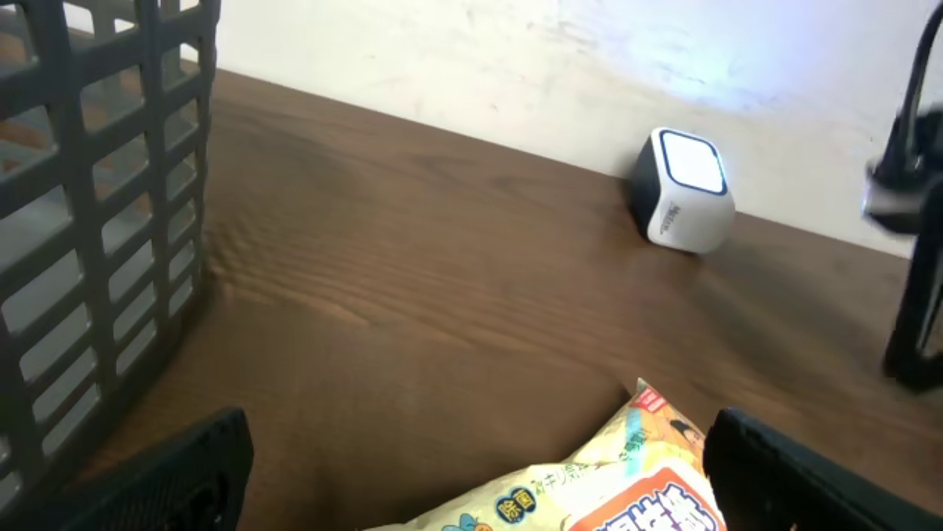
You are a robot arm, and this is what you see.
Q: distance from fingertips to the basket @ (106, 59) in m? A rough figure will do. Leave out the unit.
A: 0.14
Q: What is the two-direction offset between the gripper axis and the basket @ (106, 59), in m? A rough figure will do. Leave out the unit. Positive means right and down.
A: -0.10, -0.07
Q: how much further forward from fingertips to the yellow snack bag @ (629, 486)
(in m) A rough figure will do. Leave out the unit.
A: 0.08
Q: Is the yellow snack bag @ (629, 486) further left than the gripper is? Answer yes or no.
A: No.
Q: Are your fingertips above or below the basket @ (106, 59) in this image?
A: Below.
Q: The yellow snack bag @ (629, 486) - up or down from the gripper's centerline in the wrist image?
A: down
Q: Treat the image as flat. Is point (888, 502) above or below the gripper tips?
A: Below.
